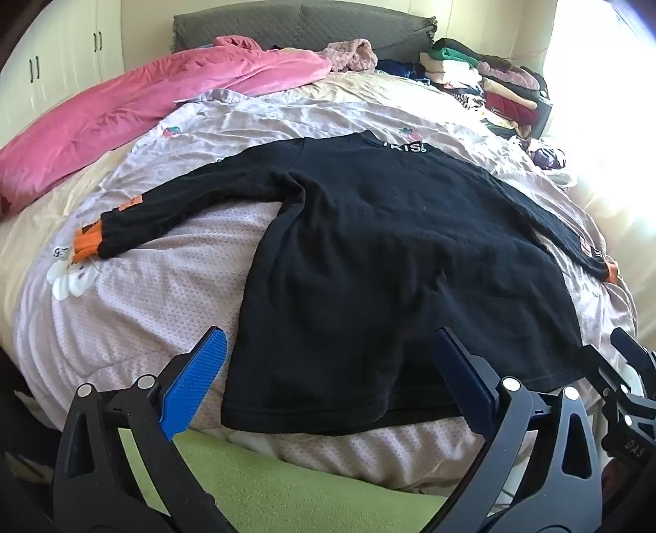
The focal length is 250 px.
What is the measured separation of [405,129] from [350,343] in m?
0.53

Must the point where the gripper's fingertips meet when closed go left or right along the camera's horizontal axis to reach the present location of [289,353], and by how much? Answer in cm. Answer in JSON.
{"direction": "left", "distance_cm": 2.9}

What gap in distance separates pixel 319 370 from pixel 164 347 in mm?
132

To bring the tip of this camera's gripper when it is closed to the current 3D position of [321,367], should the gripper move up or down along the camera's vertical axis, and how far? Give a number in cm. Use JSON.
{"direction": "down", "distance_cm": 4.5}

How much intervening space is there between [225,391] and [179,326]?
72 millimetres

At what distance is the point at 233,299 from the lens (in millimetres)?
208

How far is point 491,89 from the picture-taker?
1176mm

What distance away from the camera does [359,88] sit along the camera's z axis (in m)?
0.91

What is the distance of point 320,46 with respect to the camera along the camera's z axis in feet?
4.68

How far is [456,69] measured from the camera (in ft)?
3.90

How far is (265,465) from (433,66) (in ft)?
7.07

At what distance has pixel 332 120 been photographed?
1.599ft

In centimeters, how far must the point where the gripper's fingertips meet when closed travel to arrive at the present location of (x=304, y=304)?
8.1

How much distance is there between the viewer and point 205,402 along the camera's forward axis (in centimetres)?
15.7

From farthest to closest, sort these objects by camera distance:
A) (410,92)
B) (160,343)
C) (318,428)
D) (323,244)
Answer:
(410,92) → (323,244) → (160,343) → (318,428)

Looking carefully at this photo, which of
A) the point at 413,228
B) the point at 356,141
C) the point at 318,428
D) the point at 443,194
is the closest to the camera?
the point at 318,428

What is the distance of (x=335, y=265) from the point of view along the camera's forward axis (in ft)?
0.77

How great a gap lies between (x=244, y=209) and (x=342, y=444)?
0.879 feet

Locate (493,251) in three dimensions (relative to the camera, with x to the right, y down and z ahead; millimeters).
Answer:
(205, -12, 263)

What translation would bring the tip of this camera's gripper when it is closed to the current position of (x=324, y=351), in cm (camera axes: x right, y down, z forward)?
(-0.2, 3.5, 5.8)

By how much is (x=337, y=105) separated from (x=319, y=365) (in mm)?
627

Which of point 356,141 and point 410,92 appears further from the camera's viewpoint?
point 410,92

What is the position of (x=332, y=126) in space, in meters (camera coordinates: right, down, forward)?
(0.010, -0.280, 0.473)

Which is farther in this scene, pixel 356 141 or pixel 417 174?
pixel 356 141

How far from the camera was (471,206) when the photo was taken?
0.35 metres

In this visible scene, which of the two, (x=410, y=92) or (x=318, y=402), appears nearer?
(x=318, y=402)

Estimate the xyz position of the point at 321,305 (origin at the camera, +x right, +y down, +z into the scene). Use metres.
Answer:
(-0.005, 0.037, 0.211)
